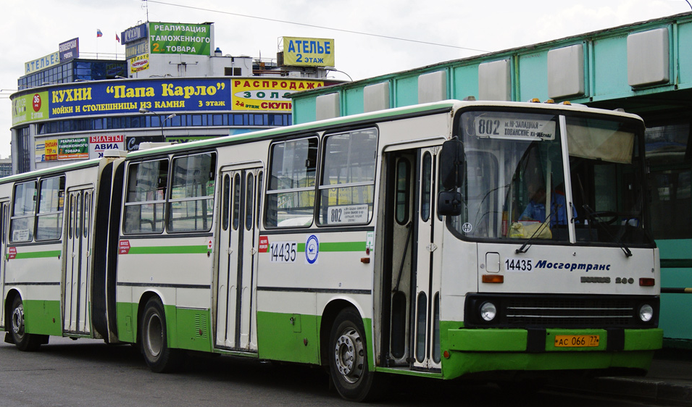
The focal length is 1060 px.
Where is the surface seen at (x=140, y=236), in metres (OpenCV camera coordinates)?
(-2.87, 0.46, 14.89)

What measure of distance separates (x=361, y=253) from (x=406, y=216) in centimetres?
64

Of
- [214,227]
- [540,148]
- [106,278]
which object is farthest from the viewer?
[106,278]

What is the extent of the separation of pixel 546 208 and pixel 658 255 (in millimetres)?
1411

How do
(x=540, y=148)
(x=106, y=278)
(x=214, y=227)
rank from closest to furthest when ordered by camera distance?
1. (x=540, y=148)
2. (x=214, y=227)
3. (x=106, y=278)

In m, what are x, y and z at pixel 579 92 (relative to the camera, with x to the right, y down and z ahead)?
(3.09, -1.48, 13.91)

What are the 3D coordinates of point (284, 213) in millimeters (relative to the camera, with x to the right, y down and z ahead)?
(-695, 110, 11960)

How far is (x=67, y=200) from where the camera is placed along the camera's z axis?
56.2 feet

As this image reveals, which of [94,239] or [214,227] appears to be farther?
[94,239]

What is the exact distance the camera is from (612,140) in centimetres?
1027

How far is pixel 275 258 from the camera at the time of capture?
12.0 metres

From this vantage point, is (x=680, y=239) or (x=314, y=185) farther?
(x=680, y=239)

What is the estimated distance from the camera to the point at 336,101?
18834 millimetres

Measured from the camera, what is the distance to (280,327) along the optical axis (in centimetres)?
1180

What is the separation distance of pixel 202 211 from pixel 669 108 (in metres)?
6.26

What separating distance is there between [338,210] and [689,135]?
17.5 ft

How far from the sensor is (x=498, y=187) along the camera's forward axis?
9506 millimetres

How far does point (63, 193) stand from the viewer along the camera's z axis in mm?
17334

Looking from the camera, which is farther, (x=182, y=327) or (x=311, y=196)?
(x=182, y=327)

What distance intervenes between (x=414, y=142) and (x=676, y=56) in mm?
4244

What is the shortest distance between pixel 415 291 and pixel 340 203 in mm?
1535

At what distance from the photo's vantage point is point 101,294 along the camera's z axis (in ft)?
52.5

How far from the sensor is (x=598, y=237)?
32.4 feet
